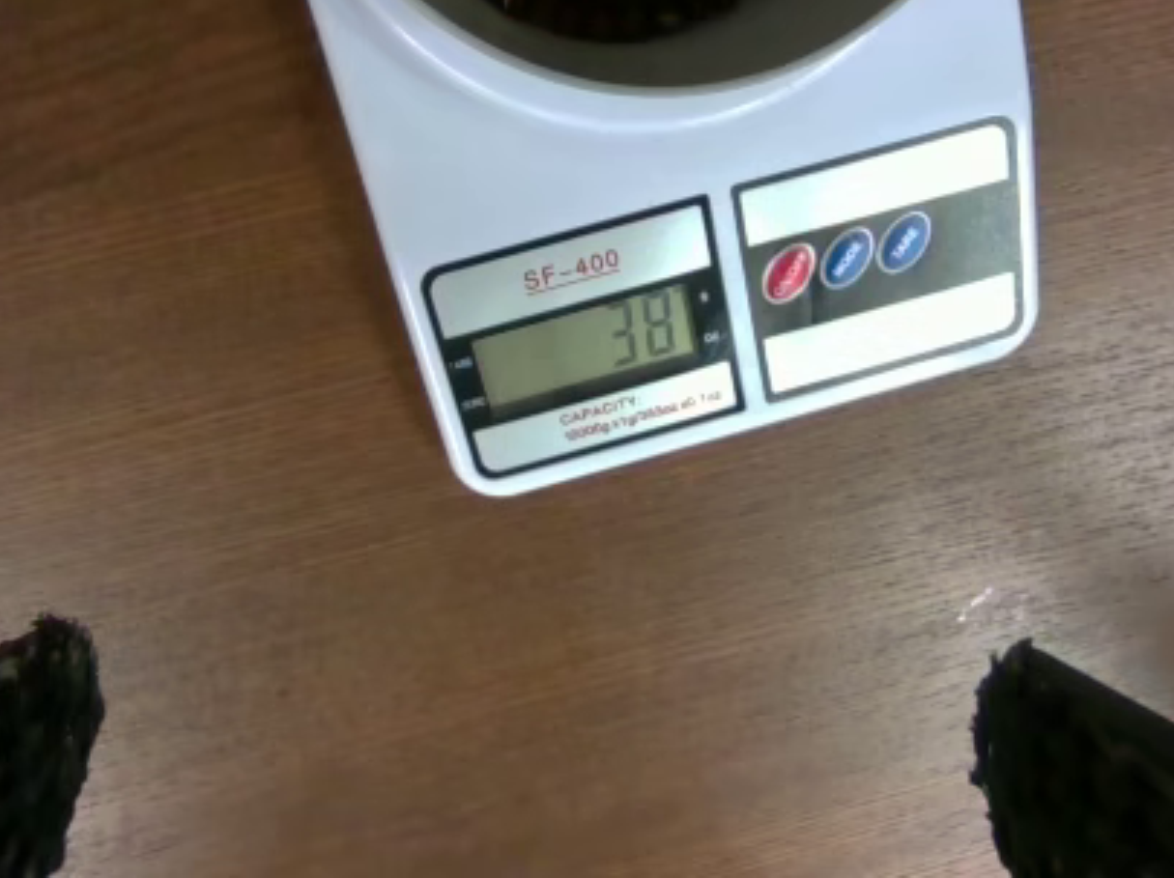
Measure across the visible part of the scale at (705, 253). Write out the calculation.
Real size ~ 15.5 cm
Opposite edges: (361, 166), (1030, 141)
Apparent size = sqrt((1030 - 361)**2 + (166 - 141)**2) = 669 px
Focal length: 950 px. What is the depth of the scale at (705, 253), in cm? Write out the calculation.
Depth = focal length * real size / apparent size = 950 * 15.5 / 669 = 22.0 cm
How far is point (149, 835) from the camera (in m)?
0.266
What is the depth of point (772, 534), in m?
0.262
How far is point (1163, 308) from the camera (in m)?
0.257
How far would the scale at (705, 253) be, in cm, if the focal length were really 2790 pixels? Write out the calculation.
Depth = focal length * real size / apparent size = 2790 * 15.5 / 669 = 64.6 cm
